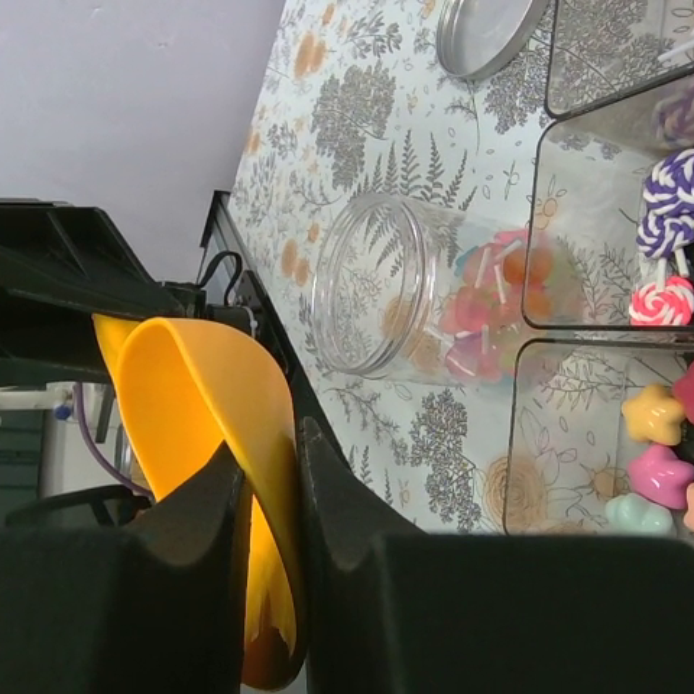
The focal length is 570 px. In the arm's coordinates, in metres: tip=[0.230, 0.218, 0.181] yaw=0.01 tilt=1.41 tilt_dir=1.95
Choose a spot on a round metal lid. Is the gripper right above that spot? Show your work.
Round metal lid: pixel (482, 35)
Where the gripper would land: (661, 455)
Offset right in the image ≈ -0.063 m
Offset up in the image ≈ 0.261 m
Image right, in the arm's axes = (cos(yaw), sin(yaw)) = (cos(0.01), sin(0.01)) = (1.000, 0.010)
Image up, in the arm's axes = (-sin(yaw), cos(yaw)) = (-0.010, 1.000)
Move = offset right × image right + offset up × image up = -0.063 × (1.000, 0.010) + 0.261 × (-0.010, 1.000) = (-0.066, 0.260) m
Target = tip + move = (0.230, 0.218) + (-0.066, 0.260) = (0.164, 0.478) m
Distance to move = √((-0.066)² + 0.260²) = 0.268 m
Lined up (within 0.02 m)? 0.268 ≥ 0.02, so no
